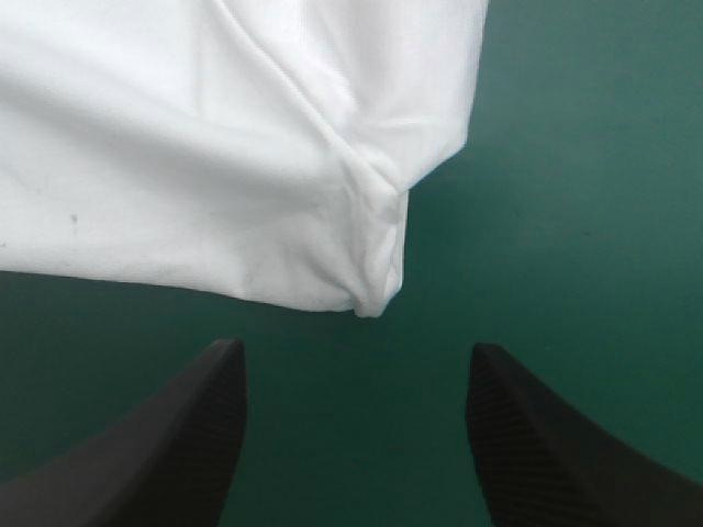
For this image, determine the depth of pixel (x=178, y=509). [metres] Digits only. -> 0.082
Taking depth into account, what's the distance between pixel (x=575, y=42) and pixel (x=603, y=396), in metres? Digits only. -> 0.130
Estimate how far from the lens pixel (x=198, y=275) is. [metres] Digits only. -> 0.200
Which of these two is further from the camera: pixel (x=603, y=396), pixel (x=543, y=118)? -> pixel (x=603, y=396)
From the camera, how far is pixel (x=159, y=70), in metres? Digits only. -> 0.181
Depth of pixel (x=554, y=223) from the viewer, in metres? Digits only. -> 0.190
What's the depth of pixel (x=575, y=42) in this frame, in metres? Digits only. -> 0.173
